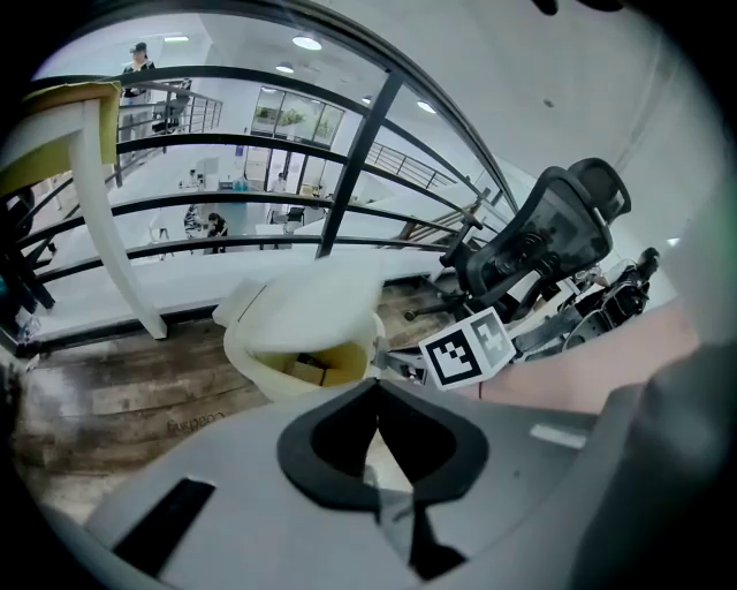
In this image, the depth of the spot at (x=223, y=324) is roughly 24.1 cm.
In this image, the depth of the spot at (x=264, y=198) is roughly 48.2 cm.
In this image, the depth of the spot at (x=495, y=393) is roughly 15.5 cm.
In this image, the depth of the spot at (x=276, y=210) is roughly 456.3 cm.
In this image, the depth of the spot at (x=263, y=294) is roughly 29.0 cm.
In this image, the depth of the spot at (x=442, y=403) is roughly 6.8 cm.
